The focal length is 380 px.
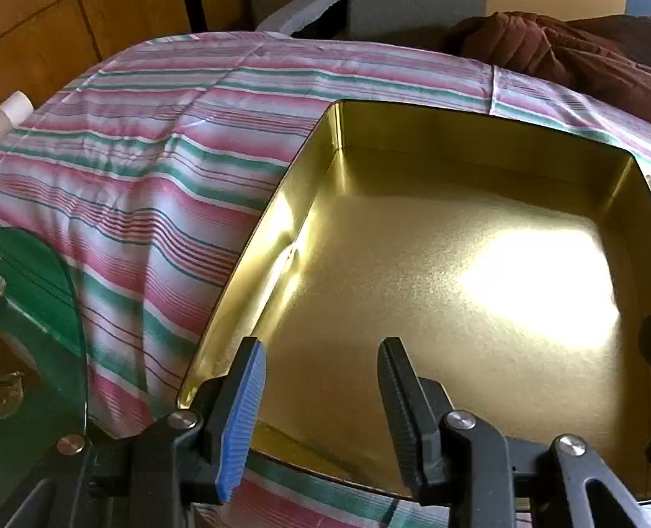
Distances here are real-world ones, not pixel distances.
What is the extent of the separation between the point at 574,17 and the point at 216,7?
1101mm

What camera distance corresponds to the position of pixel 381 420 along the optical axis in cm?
19.8

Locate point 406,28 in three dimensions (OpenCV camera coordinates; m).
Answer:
(0.218, -0.626, 0.863)

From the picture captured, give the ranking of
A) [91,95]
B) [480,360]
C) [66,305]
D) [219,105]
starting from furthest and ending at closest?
[91,95]
[219,105]
[66,305]
[480,360]

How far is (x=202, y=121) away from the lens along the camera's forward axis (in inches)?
15.50

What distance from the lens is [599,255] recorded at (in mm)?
244

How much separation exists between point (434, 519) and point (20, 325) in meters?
0.344

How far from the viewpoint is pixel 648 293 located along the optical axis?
202mm

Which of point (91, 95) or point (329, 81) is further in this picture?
point (91, 95)

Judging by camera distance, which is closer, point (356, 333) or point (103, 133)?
point (356, 333)

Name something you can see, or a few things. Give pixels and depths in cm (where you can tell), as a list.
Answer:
- empty gold metal tin (453, 160): 31.3 cm
- glass side table (18, 310)

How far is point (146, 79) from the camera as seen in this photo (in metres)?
0.504

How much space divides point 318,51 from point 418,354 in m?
0.449

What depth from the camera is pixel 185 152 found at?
1.162ft

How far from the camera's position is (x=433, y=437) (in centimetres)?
7.3

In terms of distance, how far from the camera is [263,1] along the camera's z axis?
119.3cm

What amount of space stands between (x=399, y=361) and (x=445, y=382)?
123 millimetres

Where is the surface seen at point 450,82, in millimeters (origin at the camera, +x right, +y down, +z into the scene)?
(152, -218, 406)
